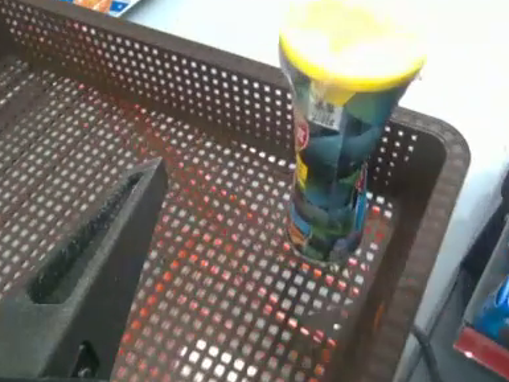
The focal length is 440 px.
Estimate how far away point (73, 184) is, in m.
0.414
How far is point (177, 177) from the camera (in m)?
0.416
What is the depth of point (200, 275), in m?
0.366
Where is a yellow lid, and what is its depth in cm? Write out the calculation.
Location: (357, 52)
Edge pixels: (284, 24), (419, 69)
Span in the image = sqrt((419 - 284)^2 + (69 - 24)^2) = 142 px
Physical span: about 6.7 cm
Depth = focal length * physical span / span in the image = 440 * 6.7 / 142 = 20.8 cm
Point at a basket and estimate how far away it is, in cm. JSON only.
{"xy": [52, 95], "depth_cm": 47.4}
